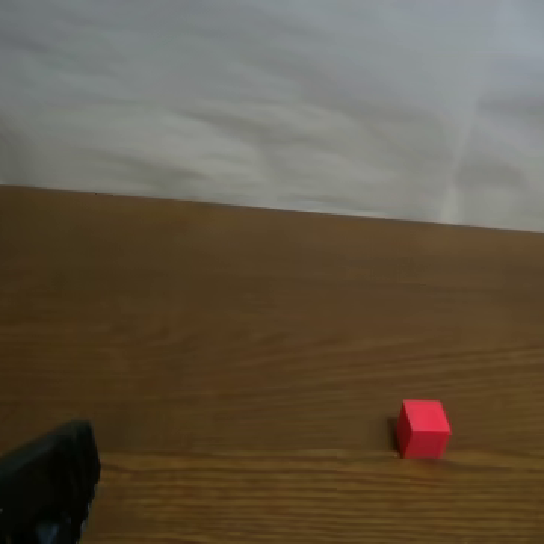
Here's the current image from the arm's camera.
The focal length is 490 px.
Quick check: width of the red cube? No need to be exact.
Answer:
3 centimeters
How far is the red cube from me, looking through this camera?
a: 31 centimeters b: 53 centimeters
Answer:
a
